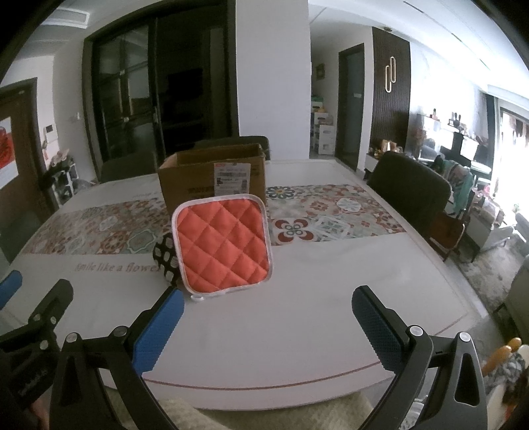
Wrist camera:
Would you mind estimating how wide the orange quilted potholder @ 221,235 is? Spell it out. fifteen centimetres
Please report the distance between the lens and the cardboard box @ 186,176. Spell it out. forty centimetres
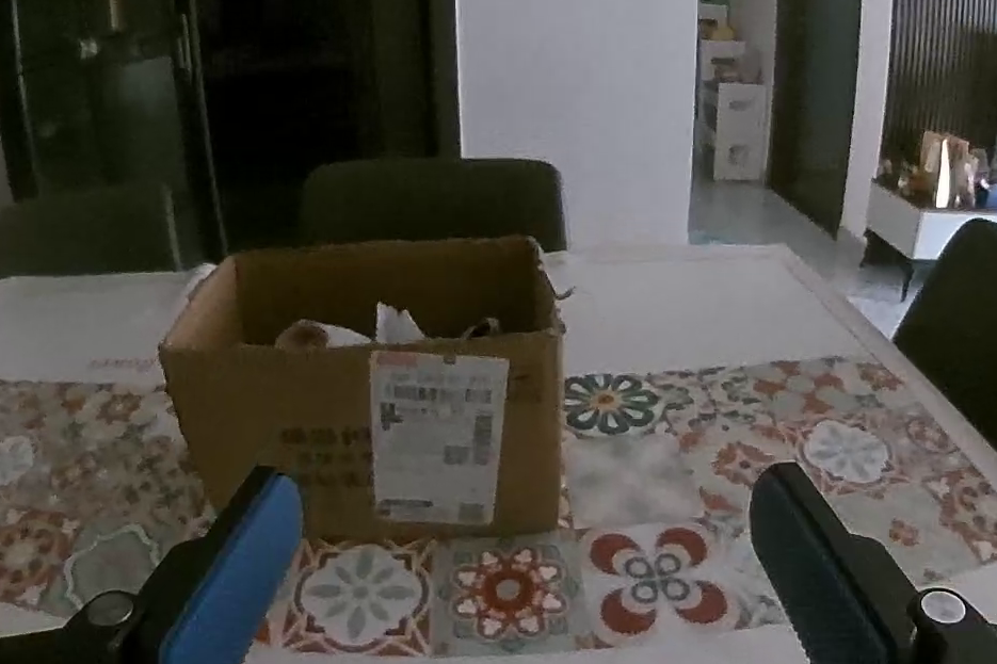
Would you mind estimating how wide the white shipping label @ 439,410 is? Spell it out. seven centimetres
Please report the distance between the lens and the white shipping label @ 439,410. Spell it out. thirty-six centimetres
